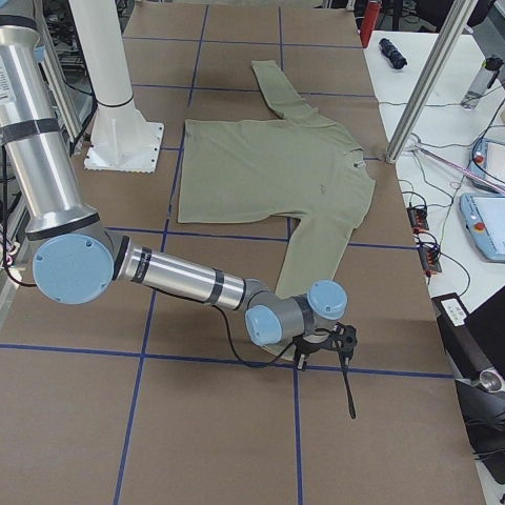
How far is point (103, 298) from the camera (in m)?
1.117
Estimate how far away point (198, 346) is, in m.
1.033
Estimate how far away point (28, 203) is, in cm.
60.1
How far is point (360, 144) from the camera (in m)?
1.491
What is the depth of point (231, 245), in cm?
122.4
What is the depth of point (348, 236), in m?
1.239
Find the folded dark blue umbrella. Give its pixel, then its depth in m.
(394, 55), 1.999 m
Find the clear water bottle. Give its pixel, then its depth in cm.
(481, 83), 183.4 cm
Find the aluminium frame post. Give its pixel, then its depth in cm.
(444, 43), 107.3 cm
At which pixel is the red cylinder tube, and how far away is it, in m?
(369, 19), 1.978 m
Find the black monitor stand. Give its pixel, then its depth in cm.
(498, 429), 97.4 cm
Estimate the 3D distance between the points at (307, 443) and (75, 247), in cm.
70.0
